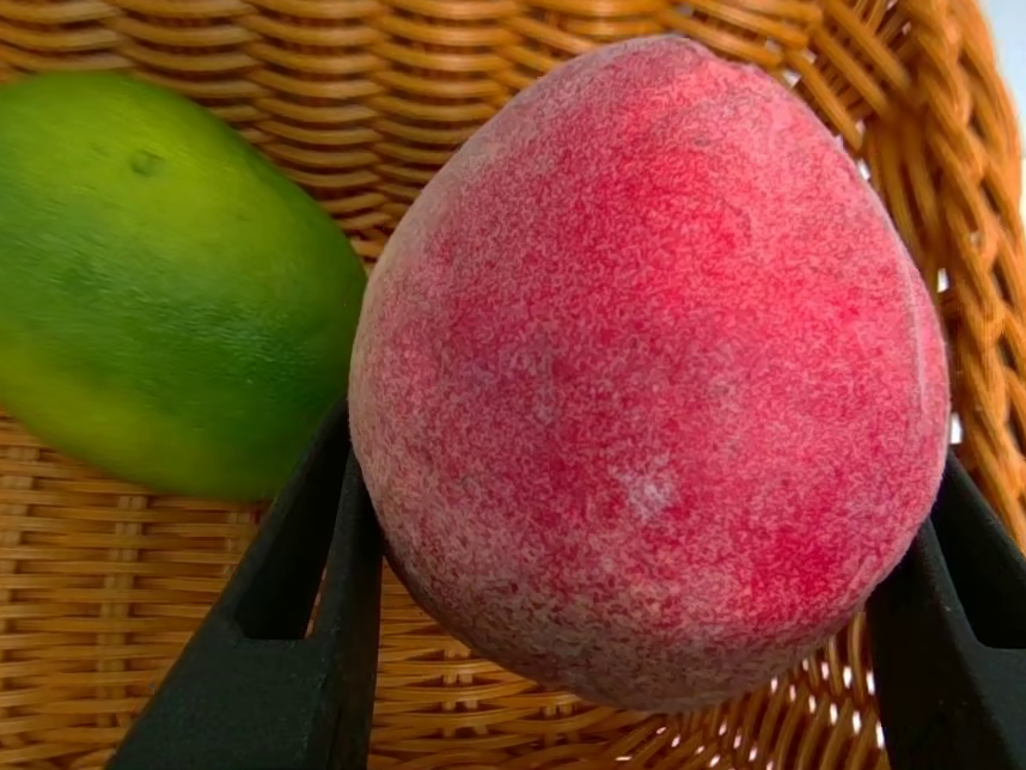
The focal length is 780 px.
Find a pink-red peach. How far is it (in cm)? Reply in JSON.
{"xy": [651, 422], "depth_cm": 7.2}
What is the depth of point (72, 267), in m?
0.109
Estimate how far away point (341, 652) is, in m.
0.081
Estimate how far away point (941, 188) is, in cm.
13.0
